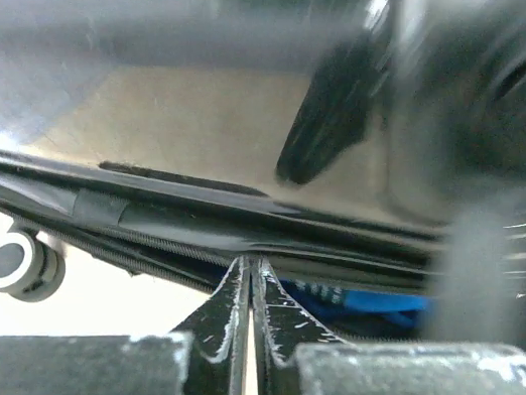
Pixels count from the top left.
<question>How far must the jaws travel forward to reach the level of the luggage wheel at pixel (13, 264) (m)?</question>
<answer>0.096 m</answer>
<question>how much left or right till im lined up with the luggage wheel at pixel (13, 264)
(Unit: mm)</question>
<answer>197 mm left</answer>
